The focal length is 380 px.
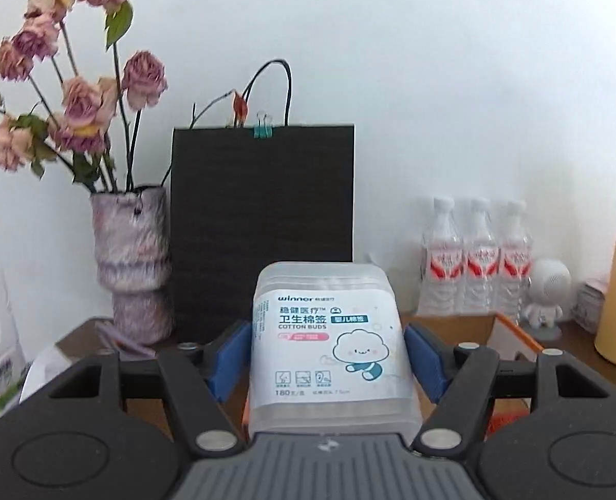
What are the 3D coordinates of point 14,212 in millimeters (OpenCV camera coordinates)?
(-623, -70, 633)

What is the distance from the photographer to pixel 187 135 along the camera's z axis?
48.5 cm

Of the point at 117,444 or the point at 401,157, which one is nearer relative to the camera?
the point at 117,444

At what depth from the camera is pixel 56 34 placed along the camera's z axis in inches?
12.87

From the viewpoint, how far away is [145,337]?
55.5 centimetres

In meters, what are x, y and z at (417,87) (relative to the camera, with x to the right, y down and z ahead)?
(0.168, -0.252, 0.542)

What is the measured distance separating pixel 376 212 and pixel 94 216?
43.5cm

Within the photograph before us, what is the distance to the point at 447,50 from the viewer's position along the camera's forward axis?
0.523 metres

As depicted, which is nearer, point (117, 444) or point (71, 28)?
point (117, 444)

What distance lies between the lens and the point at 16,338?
35.1cm

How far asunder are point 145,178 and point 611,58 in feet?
2.929

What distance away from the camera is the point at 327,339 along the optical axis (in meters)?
0.126

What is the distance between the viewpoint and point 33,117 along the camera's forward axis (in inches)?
16.88

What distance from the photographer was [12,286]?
0.673 m

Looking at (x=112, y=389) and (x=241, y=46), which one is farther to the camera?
(x=241, y=46)

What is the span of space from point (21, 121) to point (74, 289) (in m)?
0.372

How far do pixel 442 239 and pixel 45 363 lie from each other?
1.754 feet

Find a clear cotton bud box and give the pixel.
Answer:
(332, 342)
